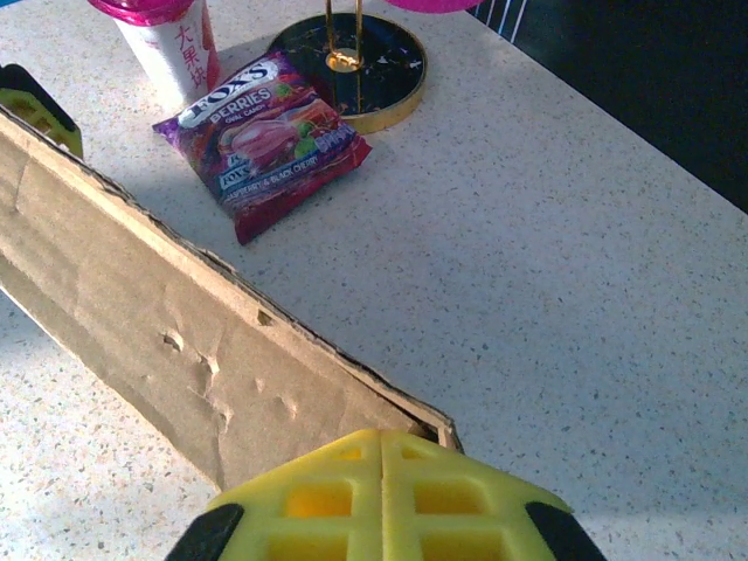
Measuring distance in pixels from the image's bottom edge, which of the packet at column 261, row 139 or the pink-lidded cup is closer? the packet
In which direction, right or left, would the packet at column 261, row 139 travel across the frame if it were taken away from the middle? left
Suppose the pink-lidded cup gets bumped leftward in the photo. Does that move it toward the centre? no
